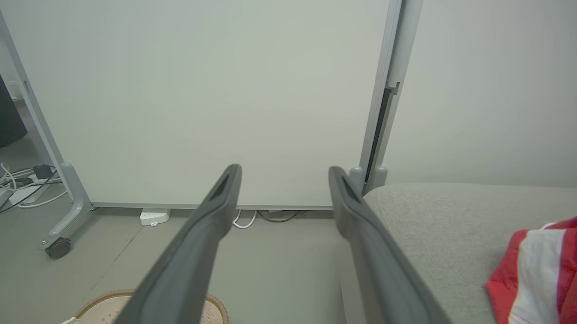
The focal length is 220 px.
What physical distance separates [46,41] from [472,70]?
109.0cm

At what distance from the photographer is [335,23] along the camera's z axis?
1.657 ft

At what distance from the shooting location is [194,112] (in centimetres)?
60.7

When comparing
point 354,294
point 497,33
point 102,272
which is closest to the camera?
point 354,294

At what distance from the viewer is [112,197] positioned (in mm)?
749

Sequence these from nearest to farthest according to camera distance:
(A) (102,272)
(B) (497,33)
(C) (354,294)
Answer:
(C) (354,294), (B) (497,33), (A) (102,272)

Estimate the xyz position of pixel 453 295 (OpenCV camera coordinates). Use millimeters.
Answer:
(182, 148, 229)

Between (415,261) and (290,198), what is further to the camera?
(290,198)

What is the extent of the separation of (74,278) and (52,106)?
1.621ft

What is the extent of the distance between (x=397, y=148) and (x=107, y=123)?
0.855 m

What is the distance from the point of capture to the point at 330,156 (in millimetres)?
675

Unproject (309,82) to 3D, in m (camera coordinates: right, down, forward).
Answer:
(0.059, -0.202, 0.569)

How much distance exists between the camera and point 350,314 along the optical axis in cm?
38.2

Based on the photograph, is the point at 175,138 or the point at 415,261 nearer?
the point at 415,261

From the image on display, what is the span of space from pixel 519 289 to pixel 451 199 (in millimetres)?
184

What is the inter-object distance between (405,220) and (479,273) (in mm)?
112

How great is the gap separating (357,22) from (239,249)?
2.337 feet

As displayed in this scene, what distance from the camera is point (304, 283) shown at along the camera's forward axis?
60.4 centimetres

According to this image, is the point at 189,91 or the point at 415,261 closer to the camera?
the point at 415,261

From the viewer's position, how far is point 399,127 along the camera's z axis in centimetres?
63.0

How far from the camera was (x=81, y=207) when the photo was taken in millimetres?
731

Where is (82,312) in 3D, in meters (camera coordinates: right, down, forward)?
(-0.374, 0.280, 0.376)

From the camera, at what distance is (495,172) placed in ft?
2.291
